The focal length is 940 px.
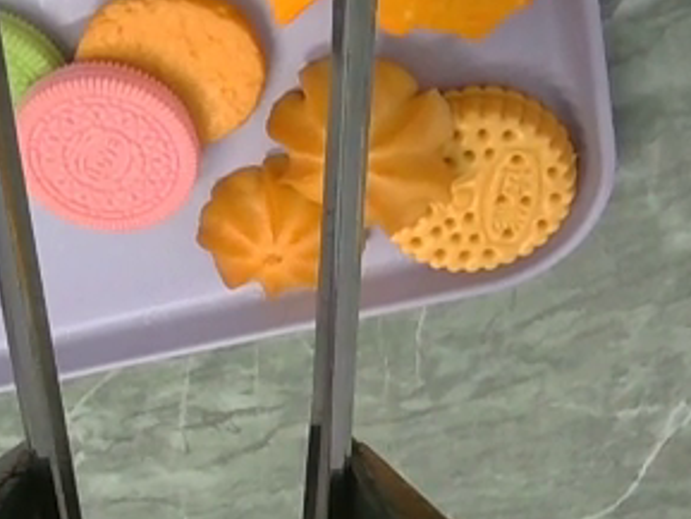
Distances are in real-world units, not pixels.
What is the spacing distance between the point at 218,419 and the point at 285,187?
106 mm

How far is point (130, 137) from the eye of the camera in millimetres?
214

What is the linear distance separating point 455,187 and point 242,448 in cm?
13.4

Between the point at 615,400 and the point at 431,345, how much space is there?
62 mm

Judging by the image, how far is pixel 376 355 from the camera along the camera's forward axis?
28.6 cm

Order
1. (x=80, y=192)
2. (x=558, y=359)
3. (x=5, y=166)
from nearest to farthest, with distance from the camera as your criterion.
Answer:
(x=5, y=166) < (x=80, y=192) < (x=558, y=359)

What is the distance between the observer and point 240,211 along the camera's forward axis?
0.238 meters

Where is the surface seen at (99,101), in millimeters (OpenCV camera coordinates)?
(-55, -35, 207)

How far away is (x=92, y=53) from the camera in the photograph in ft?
0.678

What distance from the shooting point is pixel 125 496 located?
13.27 inches

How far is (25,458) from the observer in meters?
0.126

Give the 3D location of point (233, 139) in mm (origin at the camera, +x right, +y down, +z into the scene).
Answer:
(-28, -29, 232)

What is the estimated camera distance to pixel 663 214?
25.3 cm

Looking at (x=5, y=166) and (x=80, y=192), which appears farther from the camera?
(x=80, y=192)

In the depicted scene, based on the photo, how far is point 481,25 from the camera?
198 millimetres

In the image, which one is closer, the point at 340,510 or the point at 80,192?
the point at 340,510

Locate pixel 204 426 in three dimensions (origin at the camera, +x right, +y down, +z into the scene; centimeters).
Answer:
(-4.8, 5.6, 31.1)

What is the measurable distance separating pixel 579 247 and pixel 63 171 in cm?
13.6

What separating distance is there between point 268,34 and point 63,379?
0.394ft

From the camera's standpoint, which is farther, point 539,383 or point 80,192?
point 539,383

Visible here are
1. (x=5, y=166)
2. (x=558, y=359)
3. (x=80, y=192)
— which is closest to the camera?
(x=5, y=166)

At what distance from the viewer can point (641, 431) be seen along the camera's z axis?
12.19 inches

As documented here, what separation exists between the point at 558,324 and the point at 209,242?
0.342 feet
